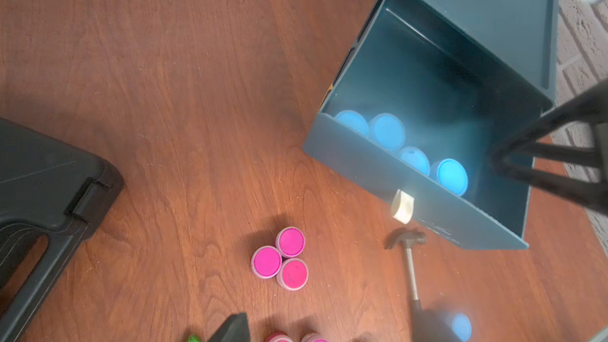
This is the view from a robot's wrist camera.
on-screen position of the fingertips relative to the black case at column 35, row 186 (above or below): below
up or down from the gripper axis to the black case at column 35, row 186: down
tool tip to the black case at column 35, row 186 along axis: 135 millimetres
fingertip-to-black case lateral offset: left 255 millimetres
